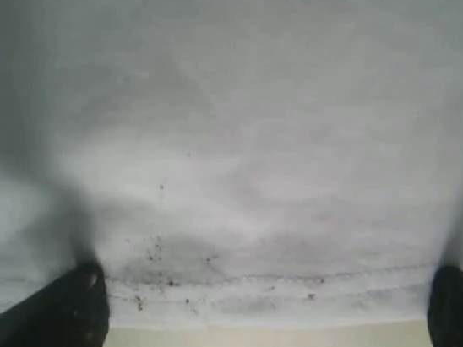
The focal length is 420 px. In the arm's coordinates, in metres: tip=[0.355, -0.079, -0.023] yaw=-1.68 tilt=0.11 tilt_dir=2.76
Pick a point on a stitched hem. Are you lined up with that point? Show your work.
Stitched hem: at (270, 290)
Where the gripper would land: (267, 291)
Offset right in the picture: about 0.001 m
Offset up in the picture: about 0.003 m
Picture right, in the arm's axes = (cos(yaw), sin(yaw)) = (cos(-1.68), sin(-1.68)) = (-0.109, -0.994)
Picture up, in the arm's axes = (-sin(yaw), cos(yaw)) = (0.994, -0.109)
Move = offset right * picture right + offset up * picture up = 0.001 * (-0.109, -0.994) + 0.003 * (0.994, -0.109) = (0.003, -0.001) m
Goal = tip + move = (0.355, -0.079) + (0.003, -0.001) = (0.358, -0.080) m
Length of the move = sqrt(0.003^2 + (-0.001)^2) = 0.003 m
Lined up (within 0.02 m)? 0.003 < 0.02, so yes
